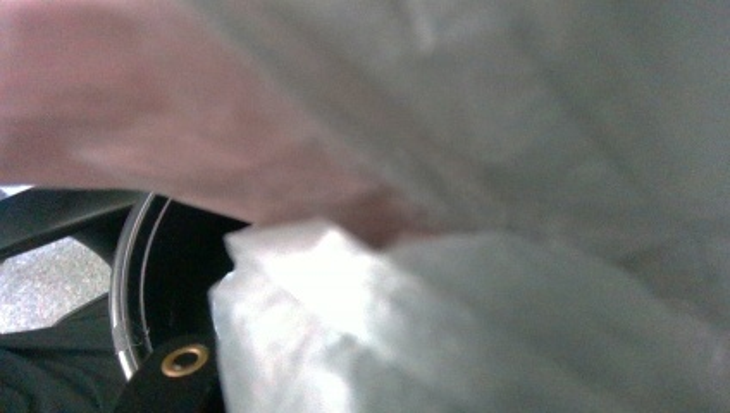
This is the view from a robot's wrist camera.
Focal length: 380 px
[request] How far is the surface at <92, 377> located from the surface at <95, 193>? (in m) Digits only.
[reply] 0.240
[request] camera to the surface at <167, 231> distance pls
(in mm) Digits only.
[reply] 239
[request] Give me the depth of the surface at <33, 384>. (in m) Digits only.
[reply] 0.396
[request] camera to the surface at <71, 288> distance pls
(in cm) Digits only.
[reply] 113.5
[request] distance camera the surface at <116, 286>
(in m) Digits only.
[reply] 0.206
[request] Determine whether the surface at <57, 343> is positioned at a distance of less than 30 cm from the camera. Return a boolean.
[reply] False
